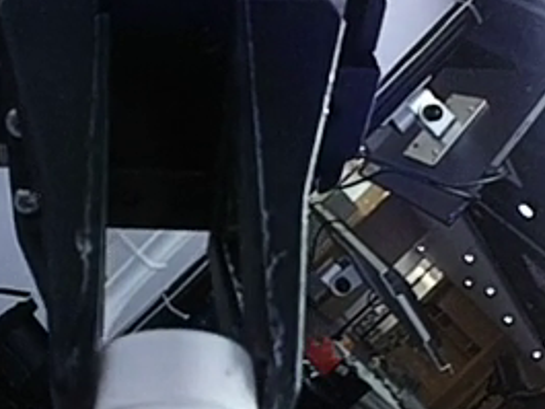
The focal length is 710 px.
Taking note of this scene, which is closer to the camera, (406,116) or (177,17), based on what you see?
(177,17)

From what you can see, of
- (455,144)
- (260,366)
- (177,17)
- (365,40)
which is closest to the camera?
(260,366)

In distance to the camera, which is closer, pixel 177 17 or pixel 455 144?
pixel 177 17

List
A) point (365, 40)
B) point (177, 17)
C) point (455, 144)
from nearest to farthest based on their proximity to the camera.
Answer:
point (177, 17) < point (365, 40) < point (455, 144)

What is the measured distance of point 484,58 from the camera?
907mm

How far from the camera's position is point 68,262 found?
103 millimetres

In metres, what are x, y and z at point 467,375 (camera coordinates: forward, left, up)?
(5.405, -1.580, -1.343)

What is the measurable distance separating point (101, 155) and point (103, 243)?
16 mm

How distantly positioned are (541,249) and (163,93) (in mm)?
5899

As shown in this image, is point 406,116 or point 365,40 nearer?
point 365,40

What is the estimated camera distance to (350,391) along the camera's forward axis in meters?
4.170

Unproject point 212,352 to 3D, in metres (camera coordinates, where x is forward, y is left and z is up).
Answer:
(0.100, 0.008, -0.021)

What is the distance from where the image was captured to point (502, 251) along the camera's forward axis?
6.149 m

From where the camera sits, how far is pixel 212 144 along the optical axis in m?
0.161

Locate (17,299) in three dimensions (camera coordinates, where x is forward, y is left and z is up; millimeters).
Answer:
(813, 307, -117)

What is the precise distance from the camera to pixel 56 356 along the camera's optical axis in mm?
98

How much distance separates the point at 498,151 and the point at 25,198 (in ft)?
2.403

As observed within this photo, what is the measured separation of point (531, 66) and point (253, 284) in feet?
2.694

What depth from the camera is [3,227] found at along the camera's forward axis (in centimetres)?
76.2

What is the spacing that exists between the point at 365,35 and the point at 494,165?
2.177ft

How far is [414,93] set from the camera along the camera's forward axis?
0.917m

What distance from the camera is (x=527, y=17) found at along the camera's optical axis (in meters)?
0.791

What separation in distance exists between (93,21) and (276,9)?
3.6 centimetres
